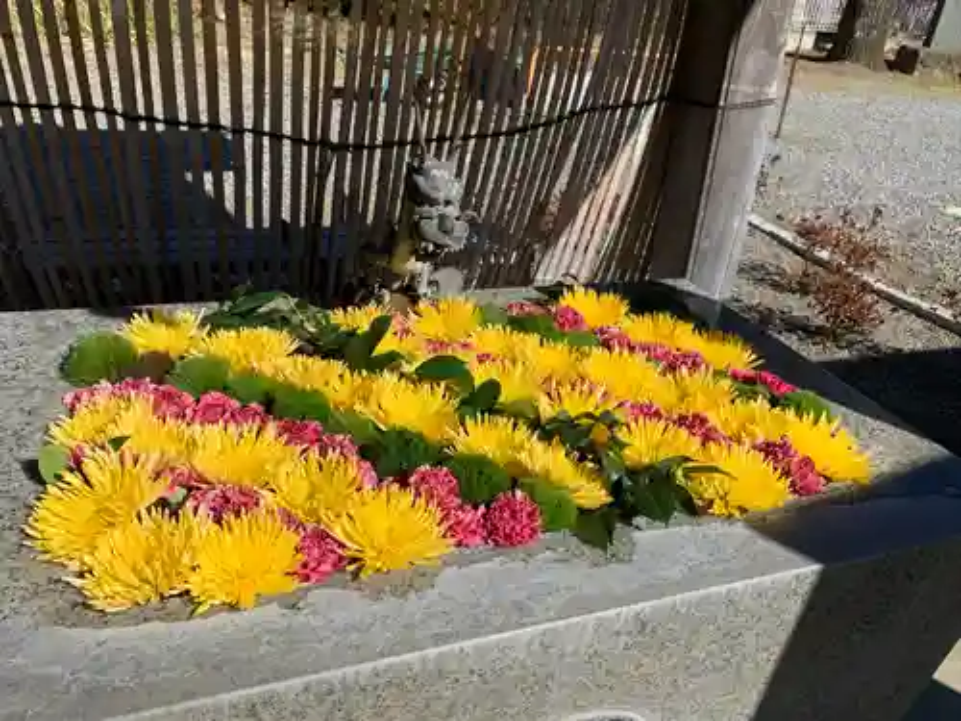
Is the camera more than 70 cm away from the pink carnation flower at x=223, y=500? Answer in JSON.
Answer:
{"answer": true}
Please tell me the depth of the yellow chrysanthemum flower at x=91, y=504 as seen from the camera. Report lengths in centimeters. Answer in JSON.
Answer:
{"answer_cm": 125.4}
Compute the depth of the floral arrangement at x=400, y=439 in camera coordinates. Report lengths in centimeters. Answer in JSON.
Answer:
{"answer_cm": 138.5}
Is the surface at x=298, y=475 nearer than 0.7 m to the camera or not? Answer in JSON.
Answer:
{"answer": false}
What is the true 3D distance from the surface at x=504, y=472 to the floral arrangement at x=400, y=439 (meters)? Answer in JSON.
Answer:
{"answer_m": 0.104}
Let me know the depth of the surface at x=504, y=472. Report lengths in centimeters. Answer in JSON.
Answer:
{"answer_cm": 137.2}
